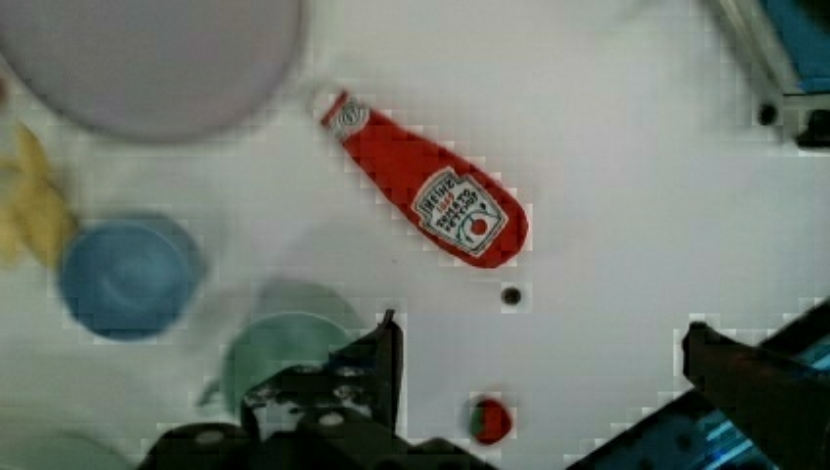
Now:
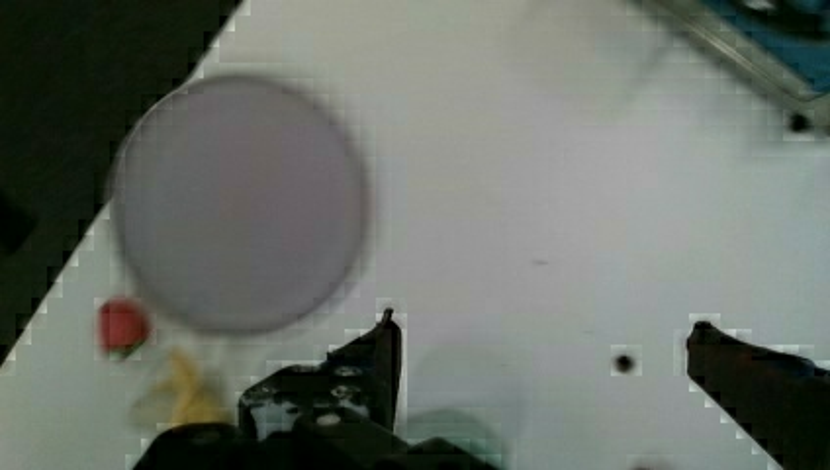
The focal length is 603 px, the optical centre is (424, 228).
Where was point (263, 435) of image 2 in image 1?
on the gripper
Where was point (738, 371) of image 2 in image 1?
on the gripper
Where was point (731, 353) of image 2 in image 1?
on the gripper
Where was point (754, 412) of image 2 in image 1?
on the gripper
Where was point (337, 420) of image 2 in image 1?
on the gripper
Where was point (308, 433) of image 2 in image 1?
on the gripper
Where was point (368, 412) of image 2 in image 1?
on the gripper
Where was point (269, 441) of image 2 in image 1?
on the gripper
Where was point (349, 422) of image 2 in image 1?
on the gripper
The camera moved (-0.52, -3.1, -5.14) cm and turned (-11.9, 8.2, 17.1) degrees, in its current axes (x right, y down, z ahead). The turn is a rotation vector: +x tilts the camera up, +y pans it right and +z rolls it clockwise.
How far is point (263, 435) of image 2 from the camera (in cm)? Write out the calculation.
Match in image 1: it moves with the camera, so can't triangulate
Depth by eye ≈ 10.3 cm
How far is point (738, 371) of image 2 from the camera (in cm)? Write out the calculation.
Match in image 1: it moves with the camera, so can't triangulate
Depth by eye ≈ 14.6 cm
